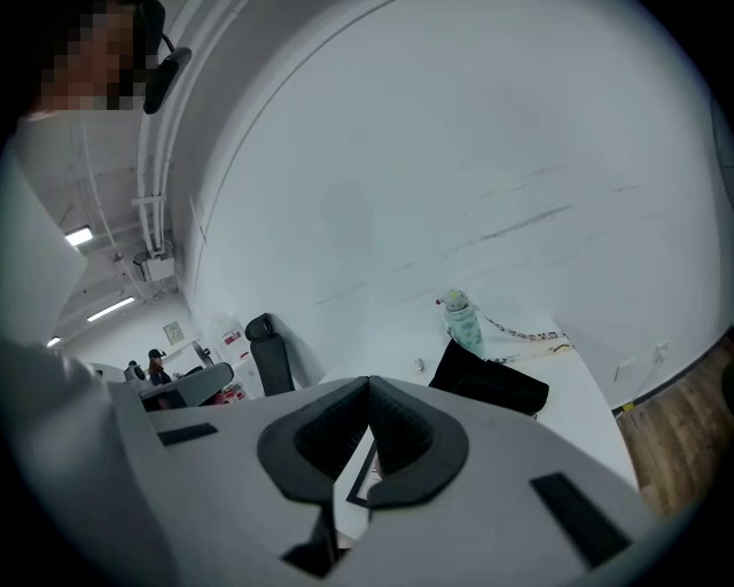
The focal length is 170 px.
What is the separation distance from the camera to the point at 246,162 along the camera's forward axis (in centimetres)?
76.5

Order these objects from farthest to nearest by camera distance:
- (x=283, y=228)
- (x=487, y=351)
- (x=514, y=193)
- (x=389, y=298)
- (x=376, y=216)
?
(x=283, y=228) → (x=389, y=298) → (x=376, y=216) → (x=487, y=351) → (x=514, y=193)

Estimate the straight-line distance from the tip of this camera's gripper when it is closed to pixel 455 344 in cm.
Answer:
43.4

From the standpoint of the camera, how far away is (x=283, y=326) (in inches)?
42.99

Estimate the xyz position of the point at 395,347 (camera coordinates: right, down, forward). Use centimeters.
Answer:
(12.1, 23.9, 70.5)

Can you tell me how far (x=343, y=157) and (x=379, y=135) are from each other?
15.0cm

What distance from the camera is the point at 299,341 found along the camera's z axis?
105.3 centimetres

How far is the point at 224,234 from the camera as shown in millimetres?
1133

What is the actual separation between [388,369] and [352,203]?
0.627m

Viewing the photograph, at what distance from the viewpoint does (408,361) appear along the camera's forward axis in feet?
1.967

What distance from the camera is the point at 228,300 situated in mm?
1516

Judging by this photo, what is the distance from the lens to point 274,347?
1.041m

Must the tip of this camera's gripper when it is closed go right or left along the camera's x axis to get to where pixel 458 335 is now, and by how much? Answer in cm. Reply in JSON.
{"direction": "right", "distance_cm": 26.3}

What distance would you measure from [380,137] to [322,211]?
0.348 meters

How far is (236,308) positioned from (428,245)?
1.770 m

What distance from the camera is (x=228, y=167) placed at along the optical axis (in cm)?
86.1

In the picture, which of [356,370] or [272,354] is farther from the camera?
[272,354]

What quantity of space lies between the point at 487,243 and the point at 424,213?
20.8 centimetres

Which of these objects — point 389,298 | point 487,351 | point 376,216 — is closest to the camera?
point 487,351

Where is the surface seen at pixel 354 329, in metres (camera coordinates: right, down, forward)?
(-0.053, 0.175, 0.779)

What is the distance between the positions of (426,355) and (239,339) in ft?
5.988

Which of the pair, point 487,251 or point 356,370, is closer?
point 487,251

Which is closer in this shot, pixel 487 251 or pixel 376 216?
pixel 487 251

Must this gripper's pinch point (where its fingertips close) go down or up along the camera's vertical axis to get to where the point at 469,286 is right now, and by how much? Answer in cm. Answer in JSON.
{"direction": "up", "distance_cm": 7.0}

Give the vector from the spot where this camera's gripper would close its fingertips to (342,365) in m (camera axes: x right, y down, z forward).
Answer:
(-0.111, 0.307, 0.695)

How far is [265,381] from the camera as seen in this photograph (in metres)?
1.171

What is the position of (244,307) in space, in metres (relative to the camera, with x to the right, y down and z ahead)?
(-1.077, 0.144, 1.343)
